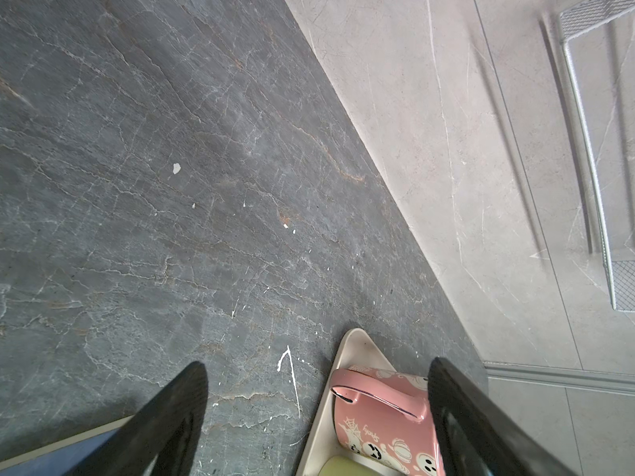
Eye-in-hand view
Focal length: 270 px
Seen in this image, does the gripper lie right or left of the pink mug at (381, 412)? left
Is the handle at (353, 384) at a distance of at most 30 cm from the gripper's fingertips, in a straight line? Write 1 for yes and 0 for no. 1
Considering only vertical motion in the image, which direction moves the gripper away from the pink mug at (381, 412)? up
